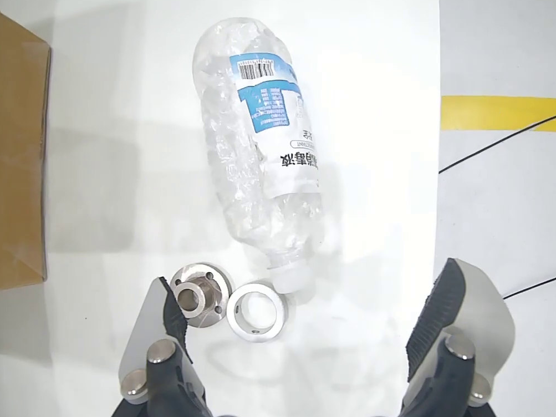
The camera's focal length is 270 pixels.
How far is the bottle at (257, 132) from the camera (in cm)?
18.5
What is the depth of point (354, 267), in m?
0.224
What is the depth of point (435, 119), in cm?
20.9
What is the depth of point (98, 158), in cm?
24.0
